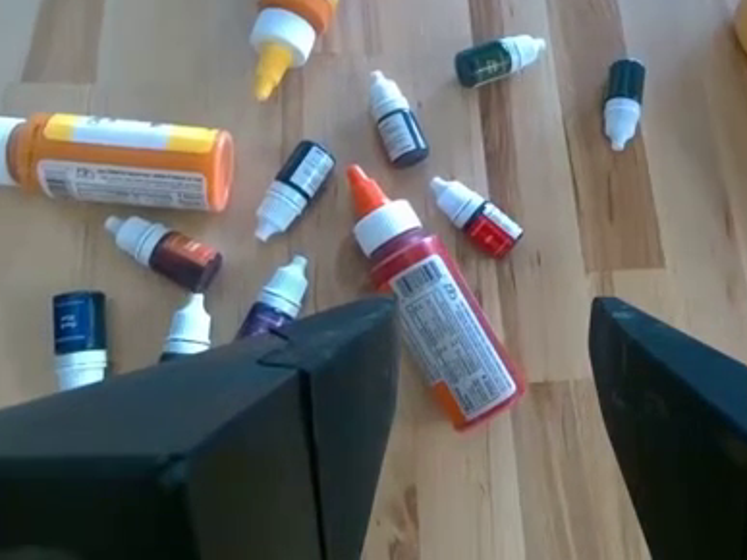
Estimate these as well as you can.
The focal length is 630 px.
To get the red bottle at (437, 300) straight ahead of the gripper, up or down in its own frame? Down
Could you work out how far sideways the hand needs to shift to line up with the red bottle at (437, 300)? Left: 1.3 cm
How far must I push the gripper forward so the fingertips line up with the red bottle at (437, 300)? About 13.1 cm
